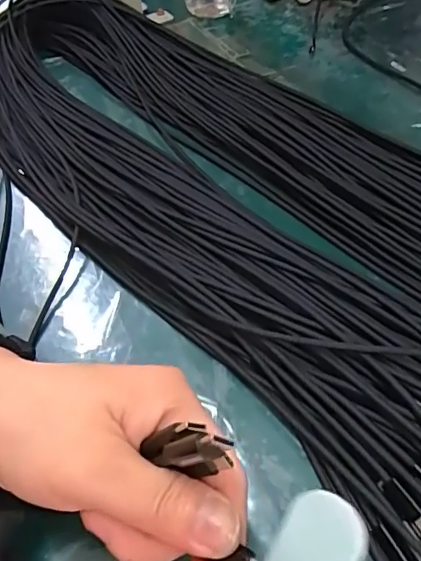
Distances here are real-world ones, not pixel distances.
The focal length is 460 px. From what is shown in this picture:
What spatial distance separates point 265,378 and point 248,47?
1.446 feet

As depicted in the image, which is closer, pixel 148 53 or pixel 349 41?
pixel 148 53

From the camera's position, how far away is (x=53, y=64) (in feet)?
1.791

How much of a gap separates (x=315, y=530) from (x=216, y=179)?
1.037 ft

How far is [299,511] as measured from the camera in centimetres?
13.6

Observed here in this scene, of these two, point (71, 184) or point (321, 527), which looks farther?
point (71, 184)

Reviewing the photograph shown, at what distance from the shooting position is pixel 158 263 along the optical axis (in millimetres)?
318

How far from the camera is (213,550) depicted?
15.1 cm

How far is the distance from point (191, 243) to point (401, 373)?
156mm

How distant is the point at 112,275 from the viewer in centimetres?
35.1

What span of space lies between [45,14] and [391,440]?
1.917ft

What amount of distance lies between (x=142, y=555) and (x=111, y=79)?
47.3cm

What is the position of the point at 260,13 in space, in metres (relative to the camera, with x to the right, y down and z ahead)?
(0.069, -0.370, 0.604)

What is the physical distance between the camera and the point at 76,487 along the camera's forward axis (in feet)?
0.495

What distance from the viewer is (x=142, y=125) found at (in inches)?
18.05

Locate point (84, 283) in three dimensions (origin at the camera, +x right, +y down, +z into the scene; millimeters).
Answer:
(-95, 1, 347)

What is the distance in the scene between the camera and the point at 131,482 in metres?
0.151

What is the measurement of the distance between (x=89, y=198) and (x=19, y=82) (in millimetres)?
208

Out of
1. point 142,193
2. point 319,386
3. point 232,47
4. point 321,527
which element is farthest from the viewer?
point 232,47

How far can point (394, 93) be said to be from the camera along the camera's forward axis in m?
0.471

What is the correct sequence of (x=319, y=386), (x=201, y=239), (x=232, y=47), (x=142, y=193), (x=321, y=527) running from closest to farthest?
(x=321, y=527) → (x=319, y=386) → (x=201, y=239) → (x=142, y=193) → (x=232, y=47)

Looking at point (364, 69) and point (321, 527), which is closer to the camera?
point (321, 527)

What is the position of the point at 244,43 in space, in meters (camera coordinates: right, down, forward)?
(0.043, -0.304, 0.561)
